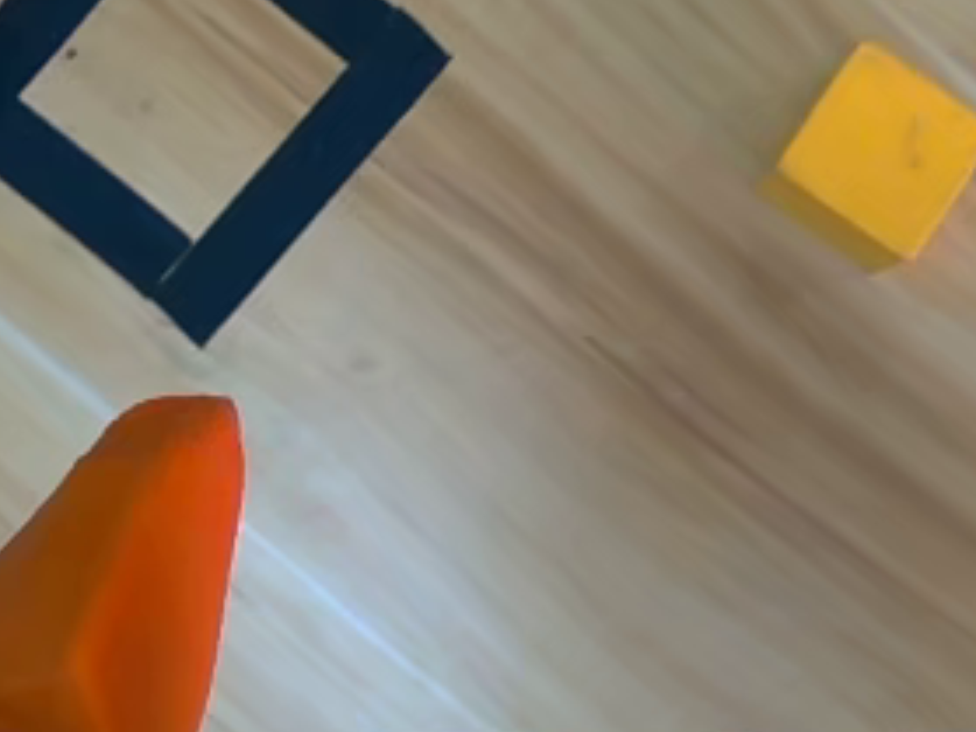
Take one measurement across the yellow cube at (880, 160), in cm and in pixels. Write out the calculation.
Real size ≈ 4.2 cm
Edge pixels: (808, 109), (950, 210)
Apparent size = sqrt((950 - 808)^2 + (210 - 109)^2) = 174 px
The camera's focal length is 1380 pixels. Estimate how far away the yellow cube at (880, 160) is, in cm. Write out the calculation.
Distance = focal length * real size / apparent size = 1380 * 4.2 / 174 = 33.3 cm
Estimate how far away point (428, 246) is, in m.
0.37
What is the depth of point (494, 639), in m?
0.36
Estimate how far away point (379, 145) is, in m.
0.37
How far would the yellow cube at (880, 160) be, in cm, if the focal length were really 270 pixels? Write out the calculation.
Distance = focal length * real size / apparent size = 270 * 4.2 / 174 = 6.5 cm
